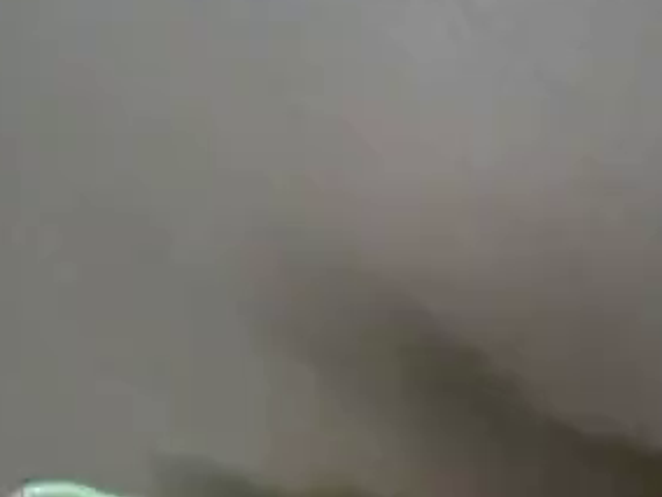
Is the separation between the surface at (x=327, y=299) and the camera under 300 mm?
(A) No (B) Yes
B
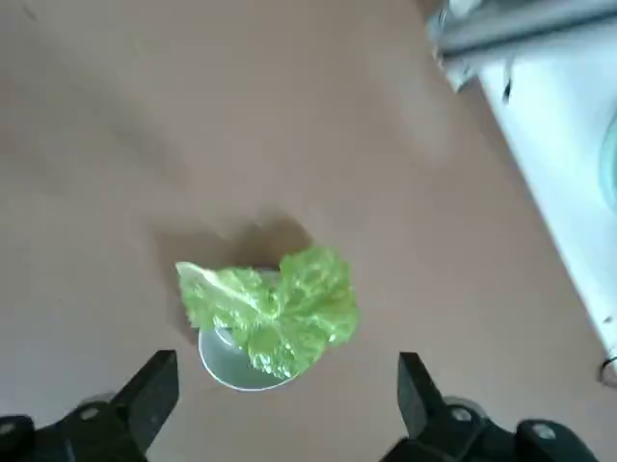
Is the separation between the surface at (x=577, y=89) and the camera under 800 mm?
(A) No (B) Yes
B
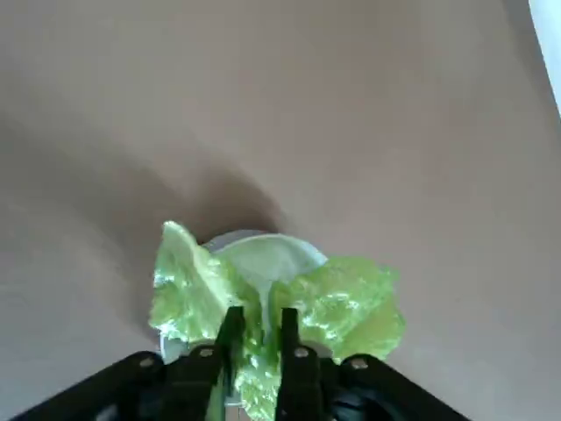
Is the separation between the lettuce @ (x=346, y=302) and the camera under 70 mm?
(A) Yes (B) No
B
